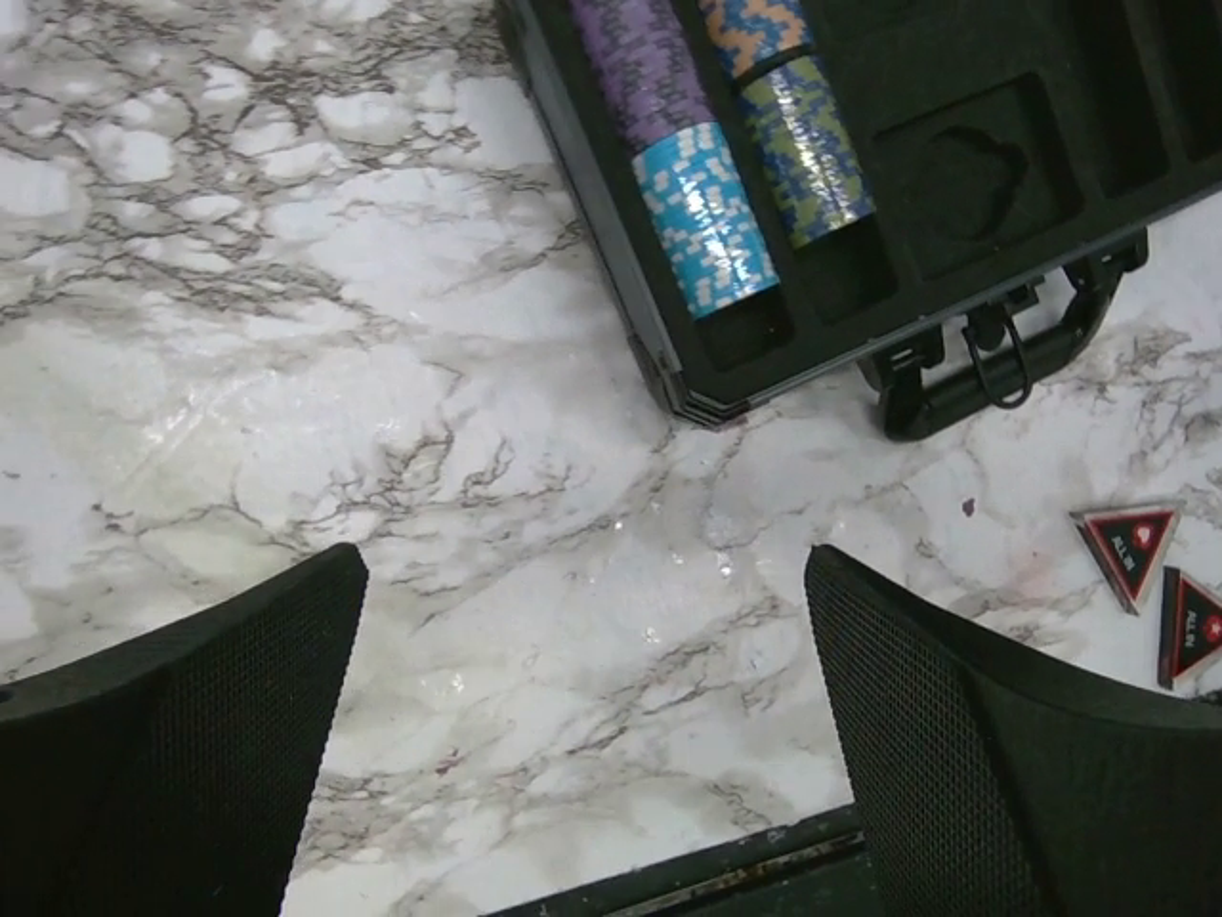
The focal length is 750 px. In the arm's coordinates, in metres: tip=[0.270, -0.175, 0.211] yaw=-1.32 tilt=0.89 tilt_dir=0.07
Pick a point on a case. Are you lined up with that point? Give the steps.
Case: pixel (1028, 132)
Spot straight below the gripper: (504, 507)
Offset right in the picture ≈ 0.237 m
Offset up in the picture ≈ 0.175 m
Picture right, in the arm's axes = (cos(yaw), sin(yaw)) = (cos(-1.32), sin(-1.32)) = (0.248, -0.969)
Picture up, in the arm's axes = (-sin(yaw), cos(yaw)) = (0.969, 0.248)
Move = offset right * picture right + offset up * picture up = 0.237 * (0.248, -0.969) + 0.175 * (0.969, 0.248) = (0.228, -0.186) m
Target = tip + move = (0.270, -0.175) + (0.228, -0.186) = (0.498, -0.361) m
Distance to move = sqrt(0.228^2 + (-0.186)^2) = 0.294 m
Lined up (within 0.02 m)? 0.294 >= 0.02, so no
